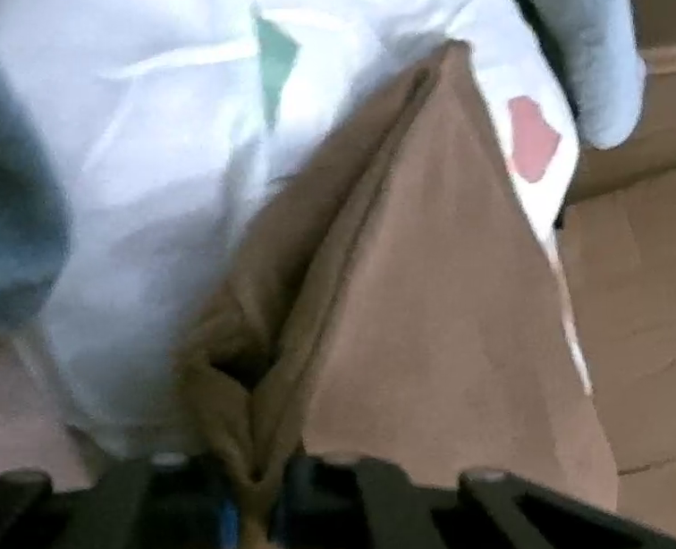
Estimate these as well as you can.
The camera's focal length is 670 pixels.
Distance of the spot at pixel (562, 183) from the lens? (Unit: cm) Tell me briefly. The estimated depth of the spot at pixel (562, 183) from the camera is 49.3 centimetres.
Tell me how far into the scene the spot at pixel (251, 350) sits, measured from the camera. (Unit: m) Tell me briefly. Relative to the camera, the spot at pixel (251, 350) sits at a depth of 0.179 metres.
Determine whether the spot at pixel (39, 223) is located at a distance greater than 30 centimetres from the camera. no
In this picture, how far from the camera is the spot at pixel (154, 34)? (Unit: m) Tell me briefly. The distance between the lens and the spot at pixel (154, 34) is 0.192 metres.
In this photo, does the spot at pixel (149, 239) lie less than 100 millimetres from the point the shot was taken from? no
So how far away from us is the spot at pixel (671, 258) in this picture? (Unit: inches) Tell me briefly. Relative to the camera, the spot at pixel (671, 258) sits at a depth of 25.3 inches.
